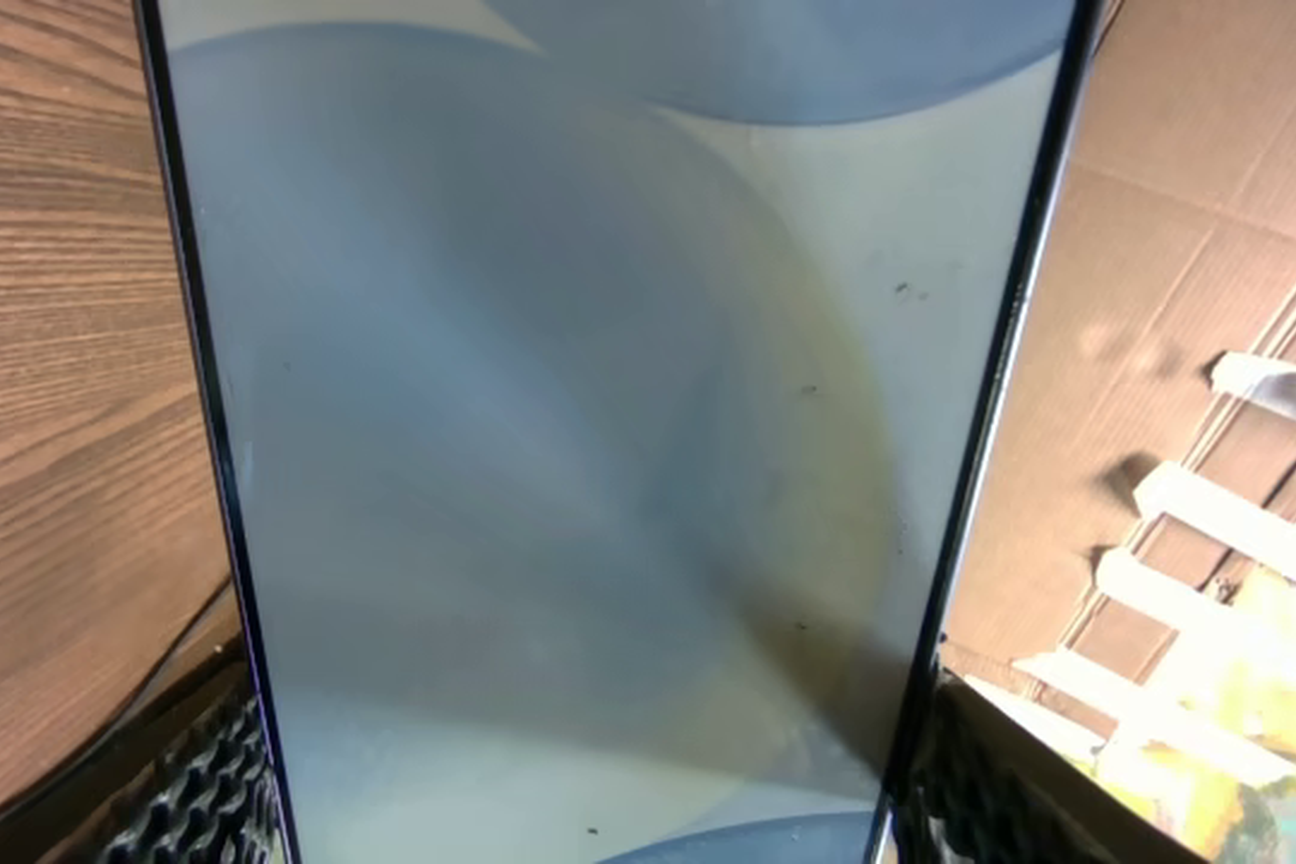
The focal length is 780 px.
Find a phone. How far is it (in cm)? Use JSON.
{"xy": [613, 243], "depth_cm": 6.9}
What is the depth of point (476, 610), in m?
0.085
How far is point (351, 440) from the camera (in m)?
0.077
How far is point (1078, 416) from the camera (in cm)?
86.5
